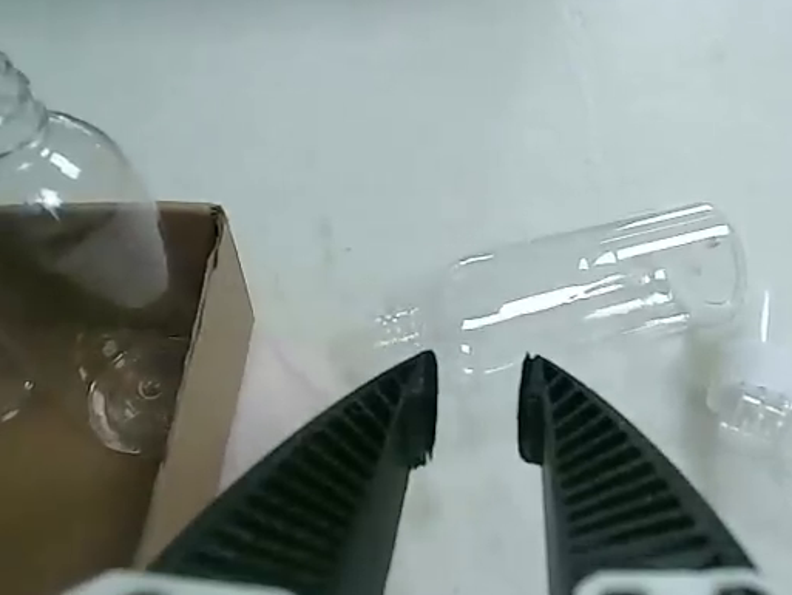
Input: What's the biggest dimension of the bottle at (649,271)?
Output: 0.135 meters
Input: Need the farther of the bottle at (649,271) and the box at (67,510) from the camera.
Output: the bottle
